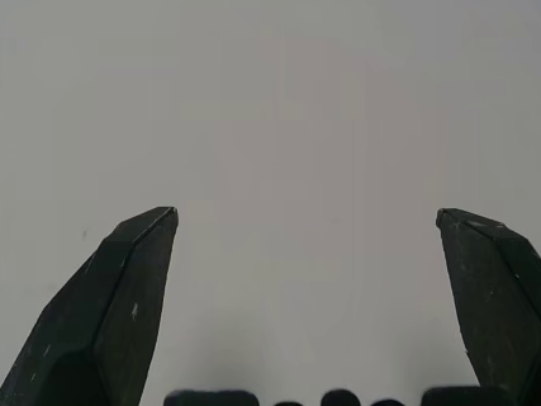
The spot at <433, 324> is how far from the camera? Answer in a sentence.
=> I'd estimate 8.0 in.
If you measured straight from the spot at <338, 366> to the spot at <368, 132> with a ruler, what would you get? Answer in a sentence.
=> The distance is about 4.6 in.
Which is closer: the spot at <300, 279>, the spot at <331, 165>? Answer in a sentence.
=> The spot at <300, 279> is nearer.
